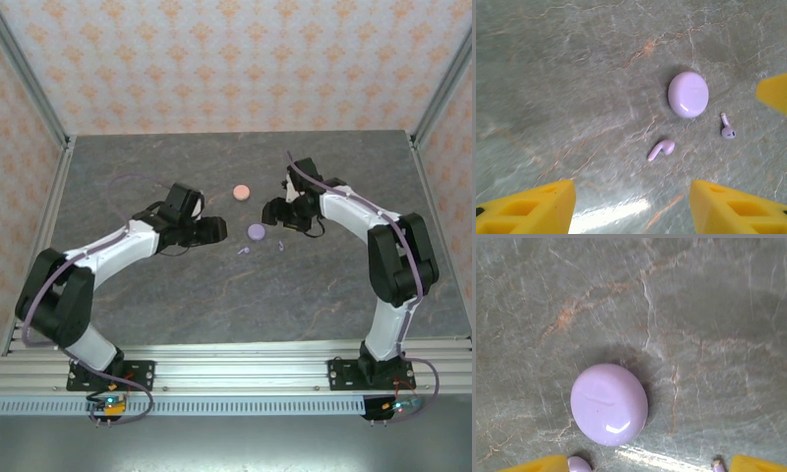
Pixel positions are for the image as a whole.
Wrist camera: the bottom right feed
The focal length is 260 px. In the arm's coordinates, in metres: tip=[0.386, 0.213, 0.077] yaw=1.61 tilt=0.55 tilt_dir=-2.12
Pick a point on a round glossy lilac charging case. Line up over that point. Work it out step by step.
Round glossy lilac charging case: at (609, 404)
Going straight down, the gripper lands at: (694, 417)
Error right in the picture ≈ -0.042 m
Error up in the picture ≈ 0.009 m
Picture right, in the arm's axes = (cos(yaw), sin(yaw)) = (cos(1.61), sin(1.61)) = (-0.039, 0.999)
Picture up, in the arm's axes = (-sin(yaw), cos(yaw)) = (-0.999, -0.039)
Move = error right · picture right + error up · picture up = -0.042 · (-0.039, 0.999) + 0.009 · (-0.999, -0.039) = (-0.007, -0.042) m
Target = tip + move = (0.386, 0.213) + (-0.007, -0.042) = (0.379, 0.171) m
Distance to move = √((-0.007)² + (-0.042)²) = 0.043 m
Lined up before the move (within 0.02 m)? 0.043 ≥ 0.02, so no
